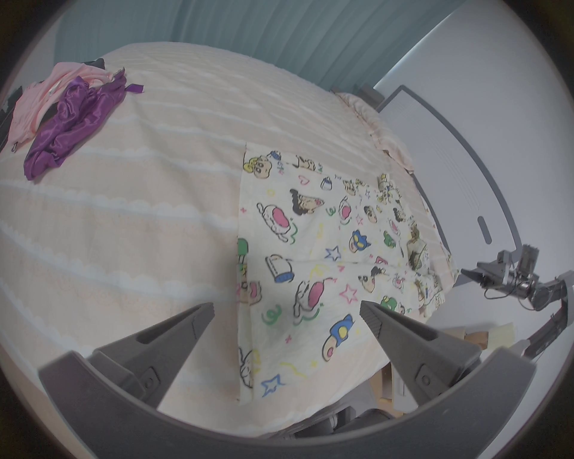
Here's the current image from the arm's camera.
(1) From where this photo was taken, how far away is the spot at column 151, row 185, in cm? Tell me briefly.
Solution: About 14.2 cm.
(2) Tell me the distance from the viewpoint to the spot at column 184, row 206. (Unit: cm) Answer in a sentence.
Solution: The depth is 15.2 cm.
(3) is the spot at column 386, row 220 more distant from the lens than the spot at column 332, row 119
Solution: Nope
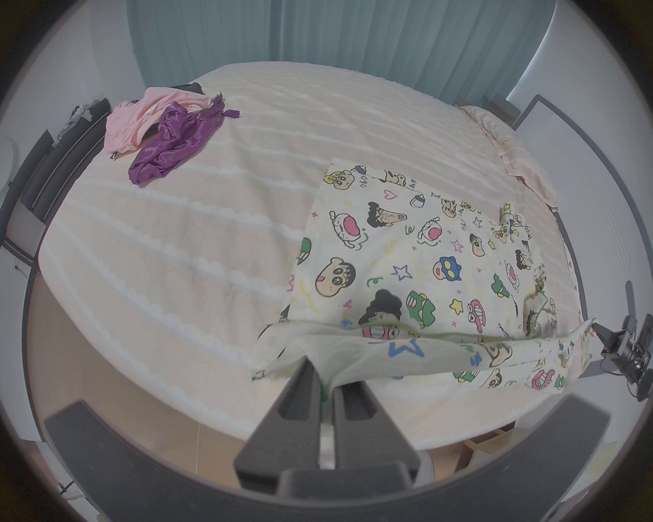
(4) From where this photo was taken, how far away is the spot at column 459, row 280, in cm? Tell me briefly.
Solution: About 22.2 cm.
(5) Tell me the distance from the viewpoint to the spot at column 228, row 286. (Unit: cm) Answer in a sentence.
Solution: The depth is 18.3 cm.
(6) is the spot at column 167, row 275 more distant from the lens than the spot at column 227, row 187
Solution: Nope
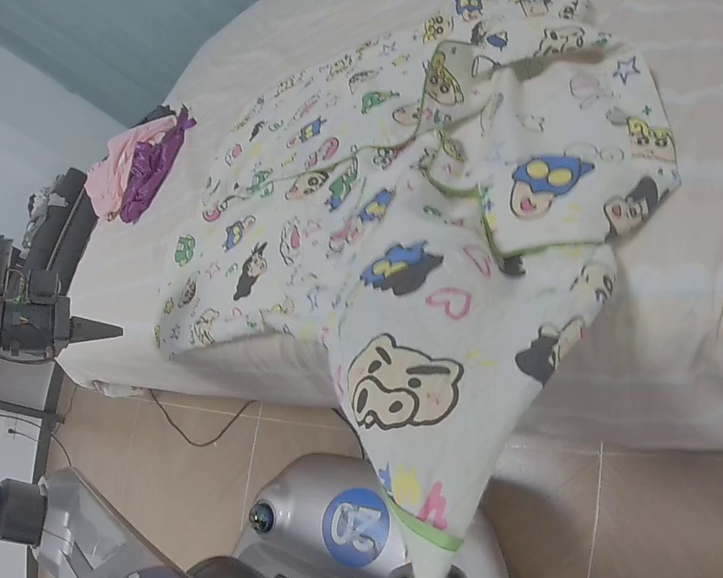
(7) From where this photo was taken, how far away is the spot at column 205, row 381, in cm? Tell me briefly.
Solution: About 55.1 cm.
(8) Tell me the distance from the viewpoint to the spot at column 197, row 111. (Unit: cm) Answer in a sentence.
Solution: The depth is 91.1 cm.
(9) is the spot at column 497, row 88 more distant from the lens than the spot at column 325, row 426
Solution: Nope
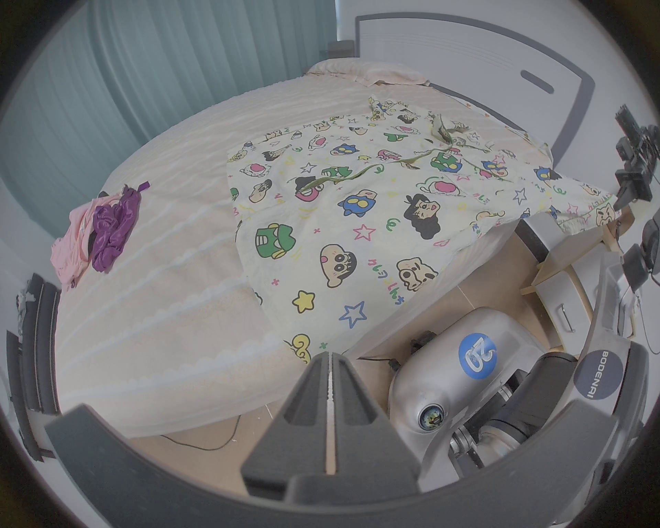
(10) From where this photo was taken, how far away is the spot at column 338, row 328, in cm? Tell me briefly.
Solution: About 17.3 cm.
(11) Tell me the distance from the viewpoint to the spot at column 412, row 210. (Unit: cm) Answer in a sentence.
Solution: The depth is 21.7 cm.
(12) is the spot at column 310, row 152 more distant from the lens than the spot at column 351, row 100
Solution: Nope
